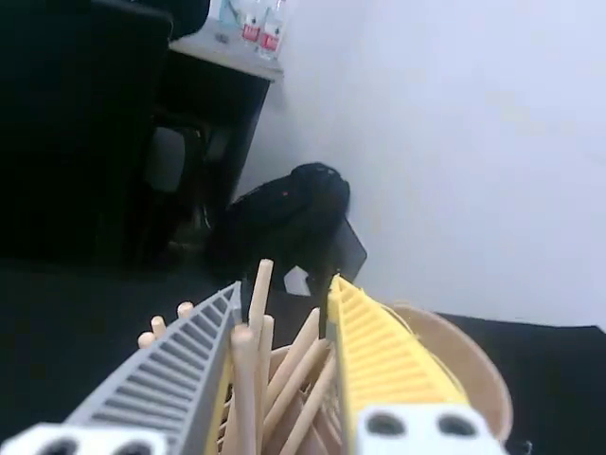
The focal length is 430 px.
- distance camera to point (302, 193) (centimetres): 113.9
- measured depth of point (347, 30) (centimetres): 119.9
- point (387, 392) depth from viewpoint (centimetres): 8.5
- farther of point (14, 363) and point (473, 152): point (473, 152)
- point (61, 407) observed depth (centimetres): 30.4
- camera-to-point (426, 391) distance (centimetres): 8.4
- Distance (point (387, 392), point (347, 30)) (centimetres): 125.5
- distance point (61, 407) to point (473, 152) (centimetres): 77.5
